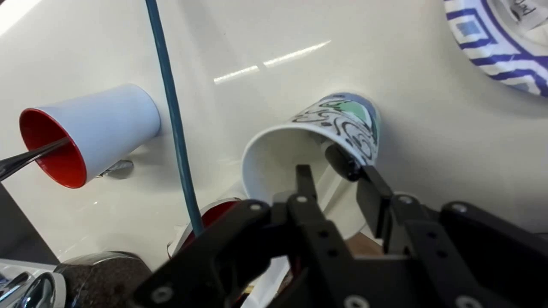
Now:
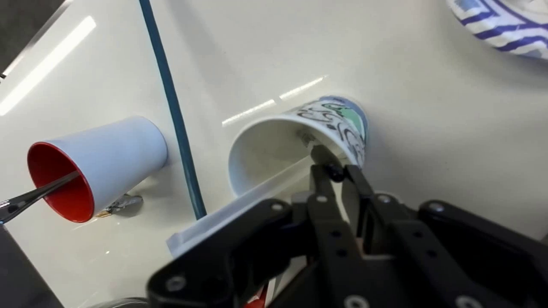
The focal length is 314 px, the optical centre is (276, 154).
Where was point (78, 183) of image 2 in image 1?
[69, 149]
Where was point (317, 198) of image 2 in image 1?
on the gripper
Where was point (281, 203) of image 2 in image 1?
on the gripper
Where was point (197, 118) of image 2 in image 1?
[191, 95]
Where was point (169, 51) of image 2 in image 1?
[166, 24]
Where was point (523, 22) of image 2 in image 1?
[518, 52]
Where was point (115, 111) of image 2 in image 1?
[108, 76]
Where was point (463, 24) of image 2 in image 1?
[461, 47]
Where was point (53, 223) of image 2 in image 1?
[43, 175]
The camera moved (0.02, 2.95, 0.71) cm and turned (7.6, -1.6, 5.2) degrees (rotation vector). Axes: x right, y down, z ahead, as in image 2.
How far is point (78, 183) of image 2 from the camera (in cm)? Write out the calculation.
In image 1: (69, 149)
Lens distortion: small
With the camera's turn undone = (69, 149) rotated by (-7.6, 1.6, -5.2) degrees = (82, 209)
Shift in y = 209 − 183 = 26 px
Pixels from centre = 209 − 154 = 55 px
Depth = (focal length × move down − pixels from centre × move ahead) ÷ shift = (314 × 2.95 − 55 × 0.71) ÷ 26 = (926.3 − 39.05) ÷ 26 = 887.25 ÷ 26 = 34.1 cm
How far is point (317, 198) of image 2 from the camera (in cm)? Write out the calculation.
In image 1: it moves with the camera, so can't triangulate
Depth by eye ≈ 12.8 cm
